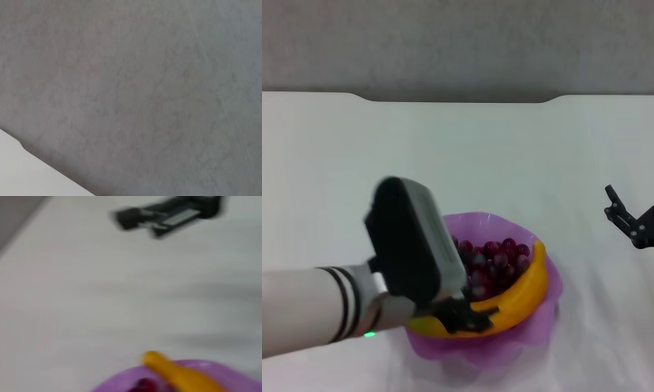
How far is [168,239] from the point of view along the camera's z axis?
1.629ft

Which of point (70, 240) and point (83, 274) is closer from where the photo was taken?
point (83, 274)

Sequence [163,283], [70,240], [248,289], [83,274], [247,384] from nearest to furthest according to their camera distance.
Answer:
[247,384]
[248,289]
[163,283]
[83,274]
[70,240]

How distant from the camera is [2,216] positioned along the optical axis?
654mm

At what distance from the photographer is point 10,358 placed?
1.387 ft

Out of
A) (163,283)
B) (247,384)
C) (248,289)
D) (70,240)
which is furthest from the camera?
(70,240)

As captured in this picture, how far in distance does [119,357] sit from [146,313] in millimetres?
66

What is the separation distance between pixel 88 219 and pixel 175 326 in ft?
1.065

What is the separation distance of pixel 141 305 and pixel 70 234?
9.94 inches

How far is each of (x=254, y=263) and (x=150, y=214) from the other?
0.223 metres

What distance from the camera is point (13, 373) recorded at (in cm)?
40.2

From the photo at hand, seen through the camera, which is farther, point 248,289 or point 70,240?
point 70,240

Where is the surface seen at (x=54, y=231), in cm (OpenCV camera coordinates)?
(-14.0, -11.3, 63.1)

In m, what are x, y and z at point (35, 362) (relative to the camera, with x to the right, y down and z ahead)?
(-0.112, 0.081, 0.403)

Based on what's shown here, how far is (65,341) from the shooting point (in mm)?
412

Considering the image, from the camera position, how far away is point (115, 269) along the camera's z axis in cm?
48.7

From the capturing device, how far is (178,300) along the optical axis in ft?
1.318

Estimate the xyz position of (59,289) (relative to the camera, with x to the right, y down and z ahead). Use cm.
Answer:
(-10.3, -0.7, 49.5)

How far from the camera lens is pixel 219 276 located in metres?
0.409

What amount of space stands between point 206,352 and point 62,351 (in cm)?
16.6

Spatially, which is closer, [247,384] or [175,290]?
[247,384]

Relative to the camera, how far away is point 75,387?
0.357 meters

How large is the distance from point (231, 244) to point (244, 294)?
9.3cm
